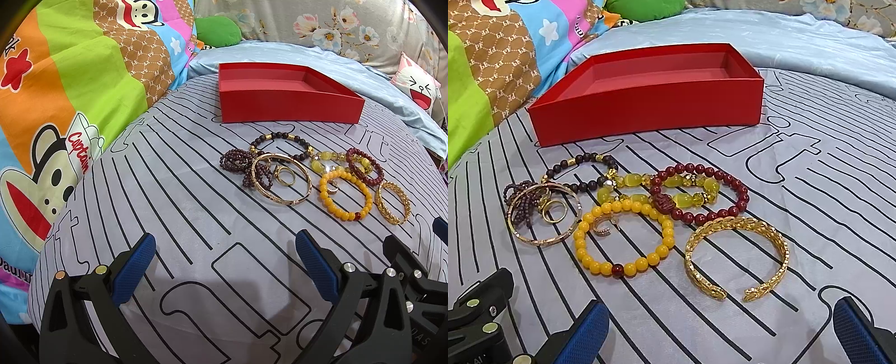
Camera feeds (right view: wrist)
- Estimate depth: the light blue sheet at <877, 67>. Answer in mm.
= 447
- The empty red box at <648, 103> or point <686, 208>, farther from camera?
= empty red box at <648, 103>
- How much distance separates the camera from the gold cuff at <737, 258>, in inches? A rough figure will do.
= 6
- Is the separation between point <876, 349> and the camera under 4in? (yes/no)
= Yes
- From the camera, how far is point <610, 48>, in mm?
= 552
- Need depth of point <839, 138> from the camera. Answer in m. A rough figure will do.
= 0.25
